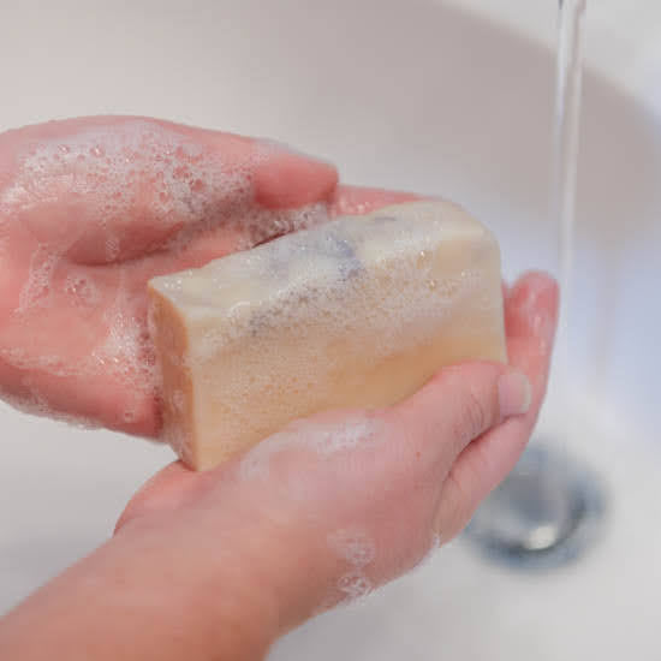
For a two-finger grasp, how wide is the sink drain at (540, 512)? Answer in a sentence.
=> My estimate is 6 centimeters.
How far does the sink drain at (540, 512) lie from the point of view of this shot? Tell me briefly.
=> Approximately 54 centimeters.
